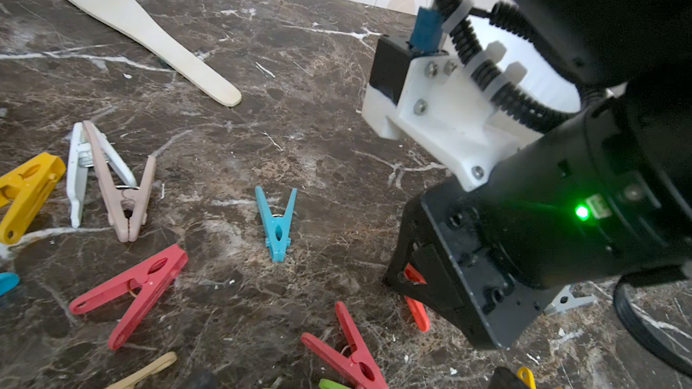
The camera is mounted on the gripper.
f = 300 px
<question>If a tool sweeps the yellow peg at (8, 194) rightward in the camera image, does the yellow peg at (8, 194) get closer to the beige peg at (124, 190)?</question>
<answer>yes</answer>
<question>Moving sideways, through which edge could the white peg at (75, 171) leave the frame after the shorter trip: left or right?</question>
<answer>left</answer>
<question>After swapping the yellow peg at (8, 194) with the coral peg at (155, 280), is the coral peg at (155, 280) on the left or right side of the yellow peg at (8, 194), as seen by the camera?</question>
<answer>left</answer>
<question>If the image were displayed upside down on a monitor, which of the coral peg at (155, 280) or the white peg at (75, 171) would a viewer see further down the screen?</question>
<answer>the white peg</answer>
